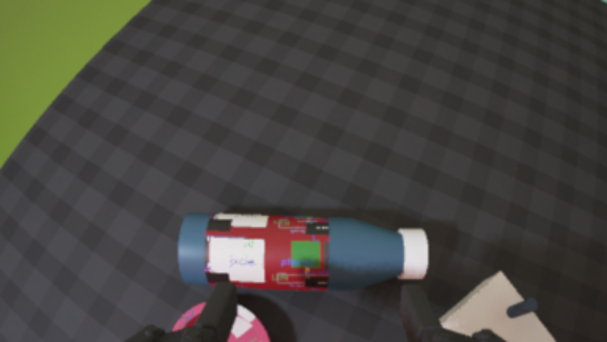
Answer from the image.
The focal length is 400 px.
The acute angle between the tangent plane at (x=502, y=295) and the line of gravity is 90°.
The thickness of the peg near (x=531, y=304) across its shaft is 0.008 m.
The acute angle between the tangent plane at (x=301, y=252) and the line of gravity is 75°.
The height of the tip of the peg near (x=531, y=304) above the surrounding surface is 0.024 m.
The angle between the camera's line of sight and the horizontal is 62°.
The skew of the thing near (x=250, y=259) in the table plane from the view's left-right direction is 2°.
